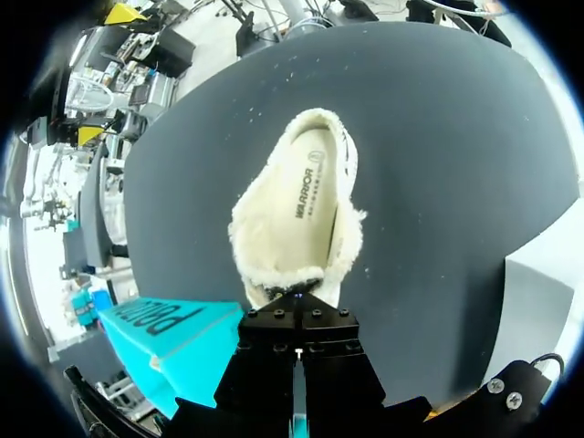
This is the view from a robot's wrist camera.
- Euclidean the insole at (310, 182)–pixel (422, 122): 156mm.
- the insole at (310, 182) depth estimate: 186mm.
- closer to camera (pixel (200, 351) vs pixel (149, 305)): Pixel (200, 351).
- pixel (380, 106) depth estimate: 182mm.
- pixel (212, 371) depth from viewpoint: 162mm.
